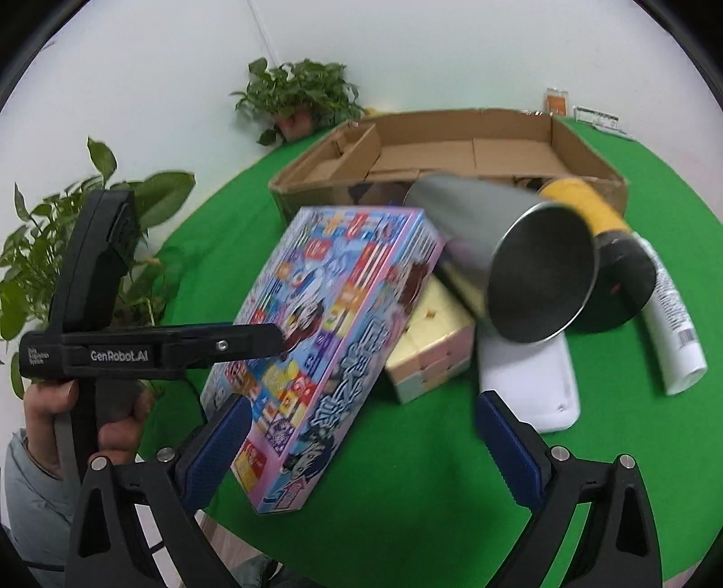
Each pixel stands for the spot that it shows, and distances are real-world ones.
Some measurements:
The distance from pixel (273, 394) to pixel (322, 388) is 0.03m.
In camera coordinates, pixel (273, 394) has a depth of 0.15m.
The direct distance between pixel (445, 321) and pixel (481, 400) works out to 0.06m.
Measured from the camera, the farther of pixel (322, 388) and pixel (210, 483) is pixel (322, 388).
